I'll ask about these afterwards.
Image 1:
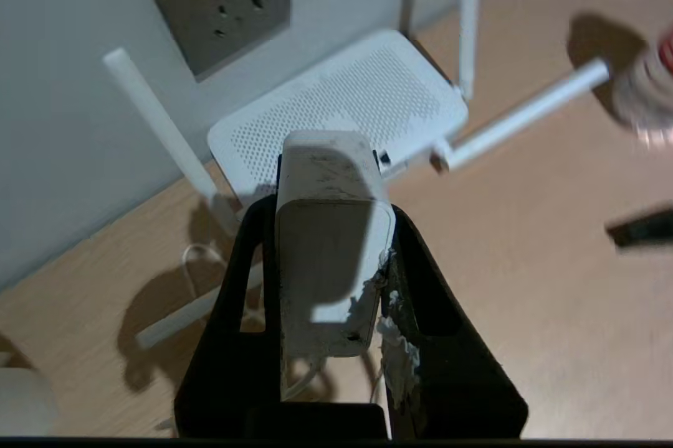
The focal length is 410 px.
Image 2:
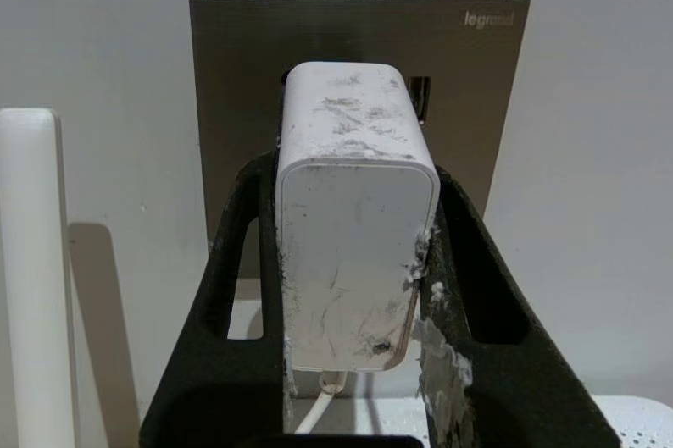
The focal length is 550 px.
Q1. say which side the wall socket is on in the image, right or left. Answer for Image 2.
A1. Right

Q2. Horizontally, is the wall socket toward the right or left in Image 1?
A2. Left

